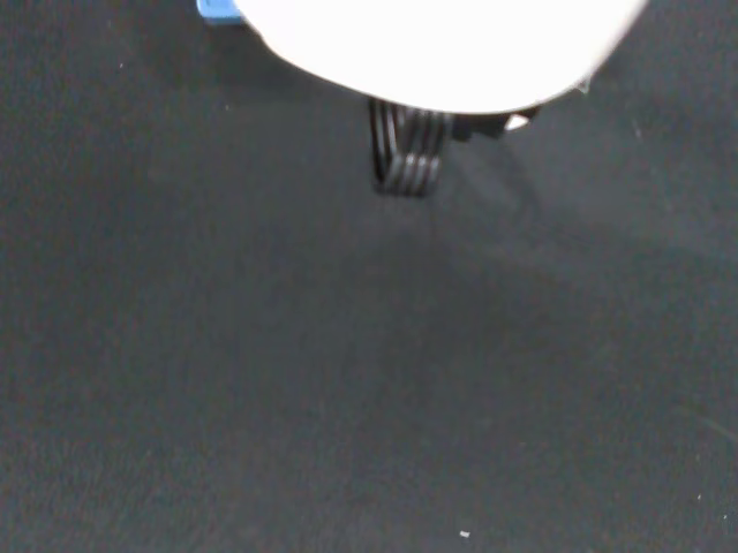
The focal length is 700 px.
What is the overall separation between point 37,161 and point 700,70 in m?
0.26

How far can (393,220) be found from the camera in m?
0.27

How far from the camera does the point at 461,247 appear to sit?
10.46 inches

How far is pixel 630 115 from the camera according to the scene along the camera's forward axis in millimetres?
277

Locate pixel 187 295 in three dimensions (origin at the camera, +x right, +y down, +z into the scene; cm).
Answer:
(-6.8, 0.7, 25.8)

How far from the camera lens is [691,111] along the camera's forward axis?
0.28 metres

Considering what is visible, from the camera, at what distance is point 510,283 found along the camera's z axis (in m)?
0.26

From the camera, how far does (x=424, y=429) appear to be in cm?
25.4

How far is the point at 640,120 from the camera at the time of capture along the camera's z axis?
0.28 meters

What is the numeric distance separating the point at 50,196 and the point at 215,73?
0.08 meters

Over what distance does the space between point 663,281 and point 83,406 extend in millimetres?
216

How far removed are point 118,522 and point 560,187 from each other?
201mm

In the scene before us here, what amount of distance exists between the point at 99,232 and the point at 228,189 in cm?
4.9

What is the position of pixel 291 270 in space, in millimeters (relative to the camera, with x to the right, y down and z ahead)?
(-30, -3, 261)

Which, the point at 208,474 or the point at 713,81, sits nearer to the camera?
the point at 208,474

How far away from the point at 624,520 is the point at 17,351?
0.732 ft

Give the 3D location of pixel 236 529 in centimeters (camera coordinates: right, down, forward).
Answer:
(-4.7, 8.7, 24.6)

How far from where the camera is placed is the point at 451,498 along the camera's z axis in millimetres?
251

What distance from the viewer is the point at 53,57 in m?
0.27

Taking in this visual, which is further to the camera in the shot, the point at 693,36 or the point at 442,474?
the point at 693,36

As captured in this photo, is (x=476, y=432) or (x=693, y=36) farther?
(x=693, y=36)
